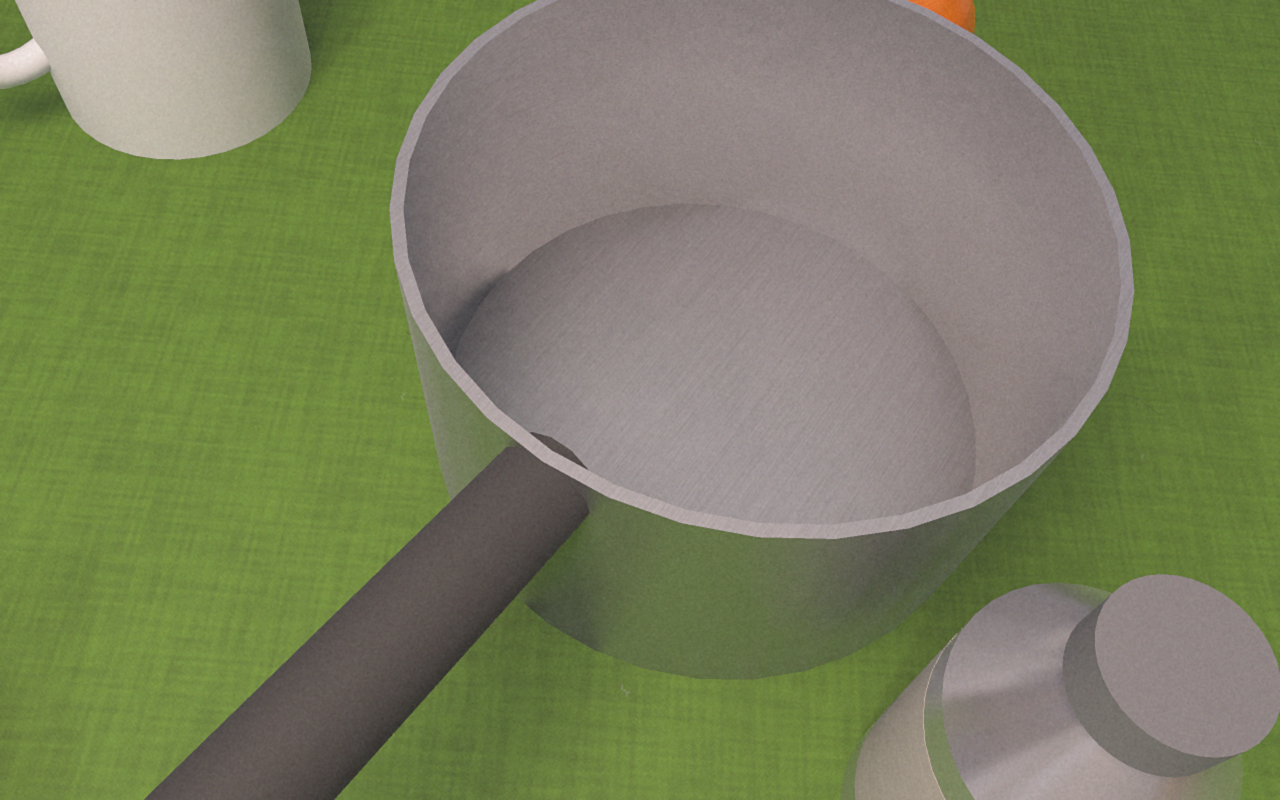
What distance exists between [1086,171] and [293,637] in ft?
0.762

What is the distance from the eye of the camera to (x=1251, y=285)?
37.9 centimetres

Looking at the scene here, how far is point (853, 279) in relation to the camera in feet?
1.188

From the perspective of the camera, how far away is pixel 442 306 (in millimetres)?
308

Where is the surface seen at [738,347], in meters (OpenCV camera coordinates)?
(0.031, -0.016, 0.344)

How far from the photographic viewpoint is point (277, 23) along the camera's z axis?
360 mm

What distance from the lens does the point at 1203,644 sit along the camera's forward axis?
0.179 metres

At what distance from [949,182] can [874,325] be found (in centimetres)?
5.3

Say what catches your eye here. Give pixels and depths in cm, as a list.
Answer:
- bottle (1080, 701): 18.3 cm

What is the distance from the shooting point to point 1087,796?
0.616 feet

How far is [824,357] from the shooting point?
0.345m

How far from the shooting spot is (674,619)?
257mm

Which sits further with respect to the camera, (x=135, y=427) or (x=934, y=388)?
(x=934, y=388)

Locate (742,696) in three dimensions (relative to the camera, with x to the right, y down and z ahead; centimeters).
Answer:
(2.7, 7.8, 29.1)

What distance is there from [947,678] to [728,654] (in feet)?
0.243

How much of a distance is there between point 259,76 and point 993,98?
230 mm

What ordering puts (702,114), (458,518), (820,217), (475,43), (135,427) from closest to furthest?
(458,518) → (475,43) → (135,427) → (702,114) → (820,217)

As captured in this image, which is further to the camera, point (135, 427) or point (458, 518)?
point (135, 427)
